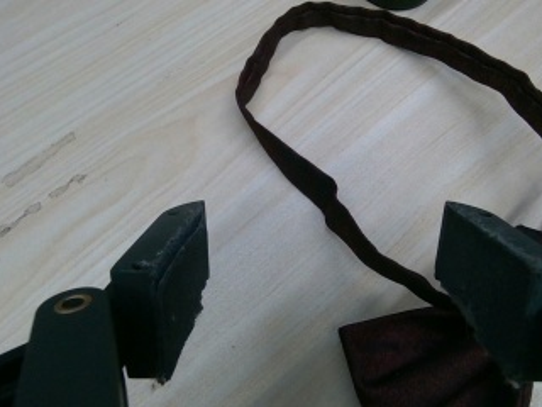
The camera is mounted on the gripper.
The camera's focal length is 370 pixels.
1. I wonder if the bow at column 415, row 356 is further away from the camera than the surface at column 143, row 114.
Nope.
